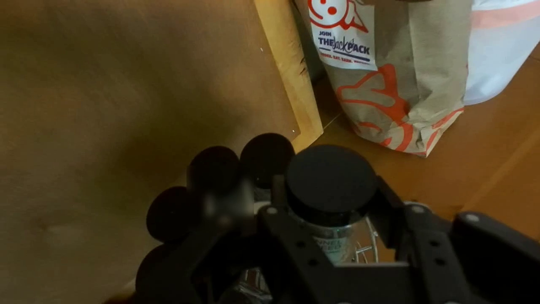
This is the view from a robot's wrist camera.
1. How much farther from the viewer is the spot at pixel (513, 86) than the spot at pixel (81, 241)? [millimetres]
Something like 149 millimetres.
2. Tell me: the bottle at (331, 185) or the spot at pixel (404, 12), which is nearer the camera?
Looks like the bottle at (331, 185).
3. Who's closer to the camera, the spot at pixel (146, 32) or the spot at pixel (148, 248)?
It looks like the spot at pixel (146, 32) is nearer.
